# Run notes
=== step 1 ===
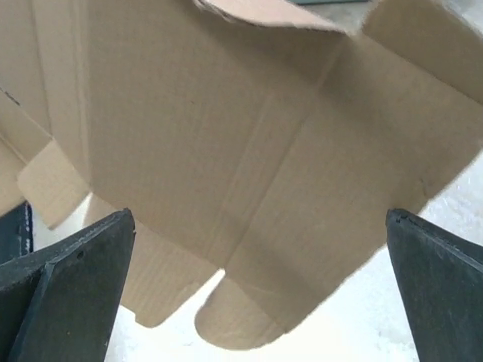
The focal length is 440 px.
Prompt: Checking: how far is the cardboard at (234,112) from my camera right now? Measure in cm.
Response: 16 cm

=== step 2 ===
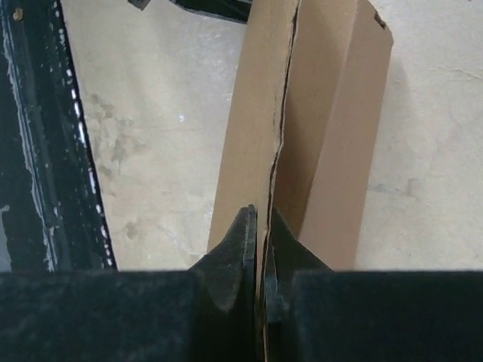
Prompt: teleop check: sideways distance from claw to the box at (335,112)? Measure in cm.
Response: 3 cm to the right

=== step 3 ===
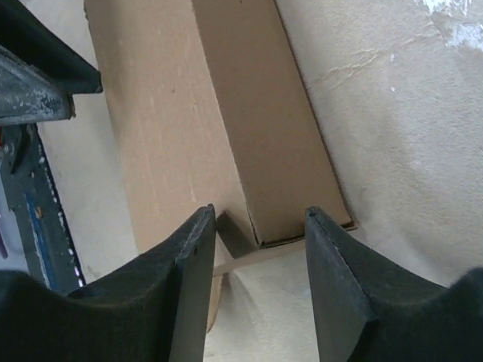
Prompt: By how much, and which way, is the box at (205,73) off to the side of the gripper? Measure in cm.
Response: 2 cm to the left

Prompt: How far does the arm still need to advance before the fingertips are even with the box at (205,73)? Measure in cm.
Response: 4 cm

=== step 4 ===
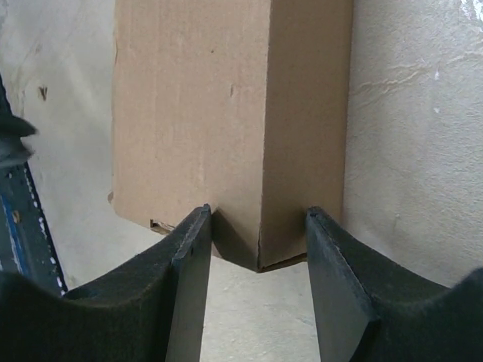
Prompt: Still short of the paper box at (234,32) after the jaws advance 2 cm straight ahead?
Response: yes

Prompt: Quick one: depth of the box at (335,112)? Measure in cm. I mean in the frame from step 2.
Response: 19 cm

